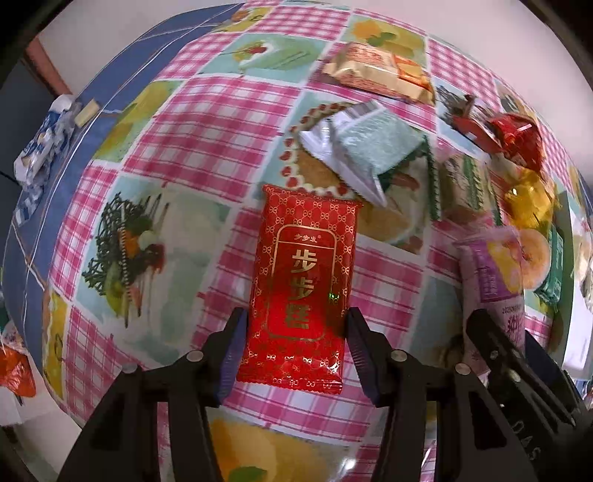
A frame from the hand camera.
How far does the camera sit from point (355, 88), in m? About 0.162m from the camera.
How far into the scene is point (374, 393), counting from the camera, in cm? The depth is 6.7cm.
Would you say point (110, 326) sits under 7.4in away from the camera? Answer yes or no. Yes.
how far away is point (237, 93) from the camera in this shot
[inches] I'd say 6.2in.
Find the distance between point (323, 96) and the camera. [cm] It's roughly 15.8cm from the lens.
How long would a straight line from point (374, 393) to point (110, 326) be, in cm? Approximately 17.1cm.
